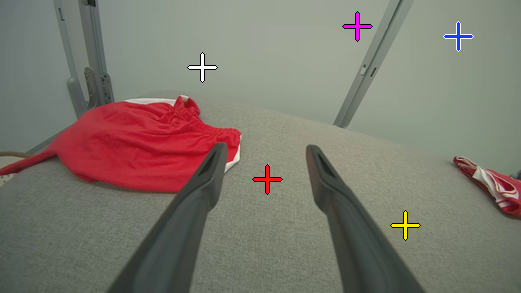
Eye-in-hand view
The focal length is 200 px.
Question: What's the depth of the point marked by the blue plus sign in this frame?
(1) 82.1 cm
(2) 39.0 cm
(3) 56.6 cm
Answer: 3

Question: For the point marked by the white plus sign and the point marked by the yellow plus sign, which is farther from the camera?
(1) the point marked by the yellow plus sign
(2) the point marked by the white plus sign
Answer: 2

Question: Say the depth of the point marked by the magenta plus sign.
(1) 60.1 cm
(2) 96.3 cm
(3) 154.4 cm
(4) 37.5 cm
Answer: 1

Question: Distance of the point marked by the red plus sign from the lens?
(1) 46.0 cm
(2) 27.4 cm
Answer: 2

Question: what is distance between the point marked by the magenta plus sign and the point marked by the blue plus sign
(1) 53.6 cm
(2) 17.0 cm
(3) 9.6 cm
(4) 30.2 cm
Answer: 4

